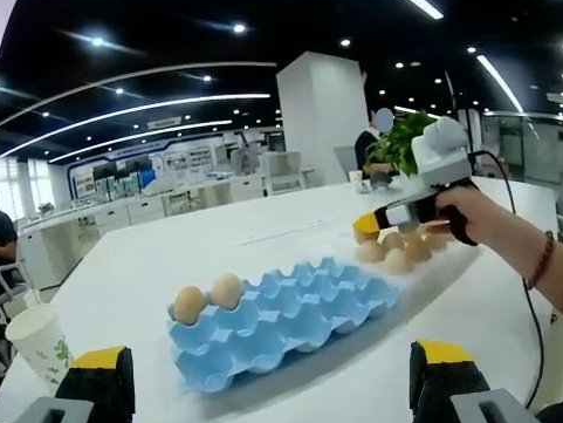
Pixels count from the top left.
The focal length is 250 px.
camera range to the spot at [142, 131]: 5.04 m.
the blue egg tray seen at [287, 316] observed depth: 0.23 m.
farthest of the spot at [337, 40] and the spot at [174, 77]: The spot at [174, 77].
the spot at [182, 244] camera range: 0.62 m.
estimated depth of the spot at [321, 418]: 0.14 m.
